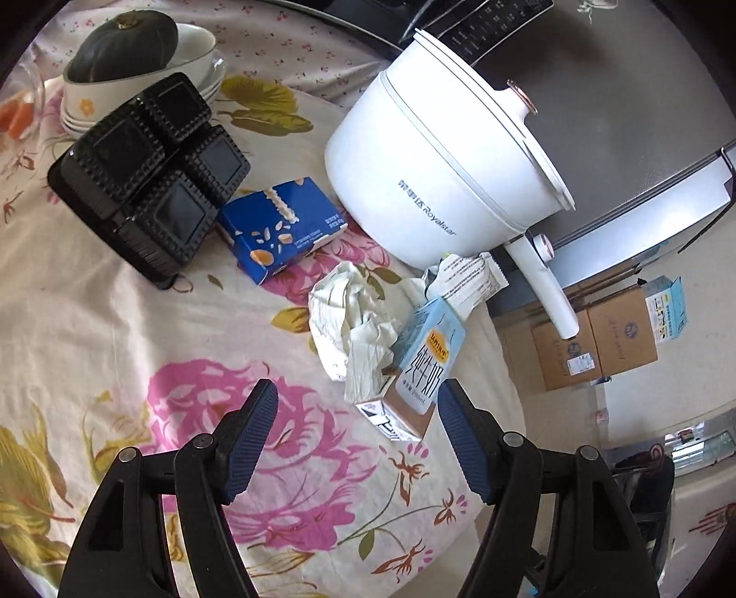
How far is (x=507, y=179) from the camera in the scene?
17.2cm

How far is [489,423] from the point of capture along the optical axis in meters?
0.07

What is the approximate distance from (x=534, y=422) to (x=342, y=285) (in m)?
1.33

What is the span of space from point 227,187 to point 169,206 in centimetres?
4.9

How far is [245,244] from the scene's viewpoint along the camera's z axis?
0.17 m

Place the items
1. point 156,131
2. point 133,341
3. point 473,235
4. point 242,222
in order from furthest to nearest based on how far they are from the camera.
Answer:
point 473,235
point 242,222
point 133,341
point 156,131

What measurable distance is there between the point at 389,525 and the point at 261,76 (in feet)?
1.63

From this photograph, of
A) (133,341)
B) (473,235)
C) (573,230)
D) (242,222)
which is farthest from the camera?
(573,230)

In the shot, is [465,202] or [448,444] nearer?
[465,202]

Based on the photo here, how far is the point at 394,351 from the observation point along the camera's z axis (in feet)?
0.71

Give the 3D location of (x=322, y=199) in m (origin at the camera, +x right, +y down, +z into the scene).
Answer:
(-0.031, -0.092, 0.225)

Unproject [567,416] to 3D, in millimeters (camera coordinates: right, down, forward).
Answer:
(1304, 659, 1382)

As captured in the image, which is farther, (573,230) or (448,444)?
(573,230)

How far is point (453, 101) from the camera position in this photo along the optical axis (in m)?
0.15

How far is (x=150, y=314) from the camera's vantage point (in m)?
0.14

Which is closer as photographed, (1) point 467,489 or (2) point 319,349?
(2) point 319,349

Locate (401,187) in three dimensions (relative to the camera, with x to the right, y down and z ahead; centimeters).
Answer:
(3.3, -9.6, 20.9)

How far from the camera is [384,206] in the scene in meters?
0.23

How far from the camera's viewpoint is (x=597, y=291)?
3.159ft

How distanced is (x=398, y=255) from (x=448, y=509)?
248mm

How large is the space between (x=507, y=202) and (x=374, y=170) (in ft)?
0.36

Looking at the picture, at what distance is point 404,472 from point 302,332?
5.42 inches

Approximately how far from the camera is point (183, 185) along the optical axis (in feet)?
0.43
